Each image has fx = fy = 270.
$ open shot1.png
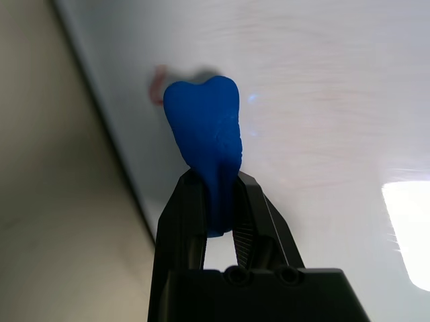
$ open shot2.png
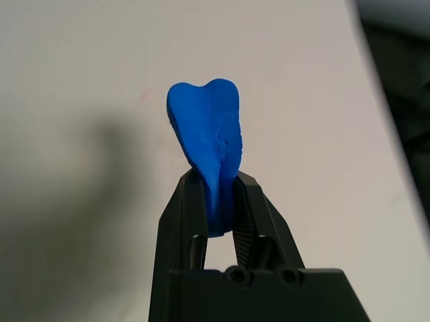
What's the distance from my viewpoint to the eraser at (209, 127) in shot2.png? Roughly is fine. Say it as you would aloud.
Five inches

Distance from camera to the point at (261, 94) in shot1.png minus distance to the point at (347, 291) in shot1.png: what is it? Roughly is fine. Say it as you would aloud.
Three inches

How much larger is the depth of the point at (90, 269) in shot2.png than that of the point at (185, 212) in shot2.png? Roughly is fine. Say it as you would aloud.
Four inches

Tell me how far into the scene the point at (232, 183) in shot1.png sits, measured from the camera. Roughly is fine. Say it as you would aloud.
Five inches

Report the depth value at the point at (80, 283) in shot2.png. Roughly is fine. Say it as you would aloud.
Seven inches

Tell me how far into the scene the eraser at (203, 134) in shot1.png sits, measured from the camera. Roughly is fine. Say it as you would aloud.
Five inches

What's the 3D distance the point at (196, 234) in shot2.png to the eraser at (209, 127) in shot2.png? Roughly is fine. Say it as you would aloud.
Two inches

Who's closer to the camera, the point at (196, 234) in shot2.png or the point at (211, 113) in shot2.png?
The point at (196, 234) in shot2.png

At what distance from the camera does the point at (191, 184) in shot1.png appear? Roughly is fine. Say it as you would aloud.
Four inches

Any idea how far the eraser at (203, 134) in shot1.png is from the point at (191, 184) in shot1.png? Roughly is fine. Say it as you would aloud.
One inch

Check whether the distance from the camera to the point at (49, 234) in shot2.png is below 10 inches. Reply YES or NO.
YES

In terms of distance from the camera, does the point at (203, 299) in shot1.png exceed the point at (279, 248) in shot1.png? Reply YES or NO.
NO

